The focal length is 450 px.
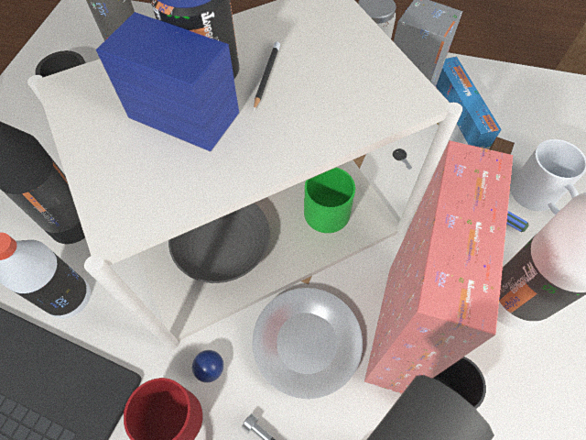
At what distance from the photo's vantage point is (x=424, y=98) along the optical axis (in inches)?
19.07

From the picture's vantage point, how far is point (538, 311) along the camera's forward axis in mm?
579

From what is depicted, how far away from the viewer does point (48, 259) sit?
56.7 centimetres

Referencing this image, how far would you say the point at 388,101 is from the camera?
48.3cm

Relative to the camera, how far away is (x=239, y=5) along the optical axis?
214.9 centimetres

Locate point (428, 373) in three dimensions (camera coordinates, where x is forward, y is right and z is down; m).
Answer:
(0.480, 0.145, 0.165)

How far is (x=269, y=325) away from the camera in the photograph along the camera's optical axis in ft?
2.11

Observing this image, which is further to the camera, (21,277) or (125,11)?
(125,11)

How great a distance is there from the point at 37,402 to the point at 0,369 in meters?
0.08

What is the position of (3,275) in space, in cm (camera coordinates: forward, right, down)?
(54.2, -35.2, 6.7)

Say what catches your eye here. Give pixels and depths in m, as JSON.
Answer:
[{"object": "bottle", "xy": [42, 277], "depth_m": 0.560}, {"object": "block", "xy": [172, 79], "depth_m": 0.378}, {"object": "box", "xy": [445, 270], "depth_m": 0.358}]

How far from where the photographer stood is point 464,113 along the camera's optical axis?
802 millimetres

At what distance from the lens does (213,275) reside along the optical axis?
0.66 metres

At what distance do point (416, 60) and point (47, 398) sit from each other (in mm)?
733

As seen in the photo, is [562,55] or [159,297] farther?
[562,55]

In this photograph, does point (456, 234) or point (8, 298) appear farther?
point (8, 298)

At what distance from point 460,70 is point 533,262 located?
0.46 meters

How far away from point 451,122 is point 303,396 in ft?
1.27
